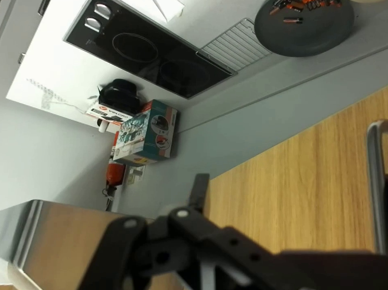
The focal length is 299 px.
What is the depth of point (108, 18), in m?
0.85
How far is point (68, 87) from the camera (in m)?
1.28
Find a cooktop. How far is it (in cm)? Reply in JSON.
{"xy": [148, 48], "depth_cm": 97.1}
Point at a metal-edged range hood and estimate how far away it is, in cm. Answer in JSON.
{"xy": [21, 235], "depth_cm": 36.8}
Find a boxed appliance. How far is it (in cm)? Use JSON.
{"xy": [146, 134], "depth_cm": 124.8}
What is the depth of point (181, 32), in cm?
88.7
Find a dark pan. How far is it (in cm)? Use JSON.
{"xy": [304, 29], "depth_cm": 82.0}
